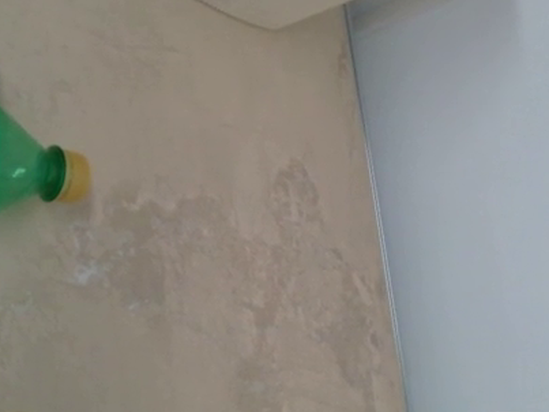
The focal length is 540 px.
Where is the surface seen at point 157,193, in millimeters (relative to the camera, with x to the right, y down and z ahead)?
(-88, -9, 402)

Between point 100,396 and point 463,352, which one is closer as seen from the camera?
point 100,396

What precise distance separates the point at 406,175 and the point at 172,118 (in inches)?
15.94

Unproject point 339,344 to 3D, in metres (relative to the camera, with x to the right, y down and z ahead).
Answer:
(0.068, 0.144, 0.552)

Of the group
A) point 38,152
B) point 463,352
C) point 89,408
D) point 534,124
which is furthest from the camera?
point 463,352

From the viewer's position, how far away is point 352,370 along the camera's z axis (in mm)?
562

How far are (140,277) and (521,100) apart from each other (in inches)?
19.90

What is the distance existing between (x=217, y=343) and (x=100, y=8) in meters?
0.264

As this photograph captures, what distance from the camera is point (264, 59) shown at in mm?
540

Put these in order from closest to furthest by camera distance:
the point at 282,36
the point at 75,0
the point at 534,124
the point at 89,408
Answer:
the point at 89,408 < the point at 75,0 < the point at 282,36 < the point at 534,124

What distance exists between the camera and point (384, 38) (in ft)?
2.506

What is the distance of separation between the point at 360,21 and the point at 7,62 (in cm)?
56.7

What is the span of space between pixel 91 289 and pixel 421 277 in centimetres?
49.4

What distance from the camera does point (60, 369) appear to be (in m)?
0.316

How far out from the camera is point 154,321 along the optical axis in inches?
14.83

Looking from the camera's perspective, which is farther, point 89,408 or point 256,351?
point 256,351

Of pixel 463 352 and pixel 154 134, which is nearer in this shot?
pixel 154 134

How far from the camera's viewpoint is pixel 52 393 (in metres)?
0.309

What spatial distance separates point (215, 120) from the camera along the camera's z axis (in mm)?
467

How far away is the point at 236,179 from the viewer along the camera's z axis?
47.3 centimetres

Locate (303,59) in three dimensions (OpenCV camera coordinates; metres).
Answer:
(0.030, -0.157, 0.594)

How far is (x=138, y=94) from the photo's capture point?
405 millimetres

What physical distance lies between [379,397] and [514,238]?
0.825 ft
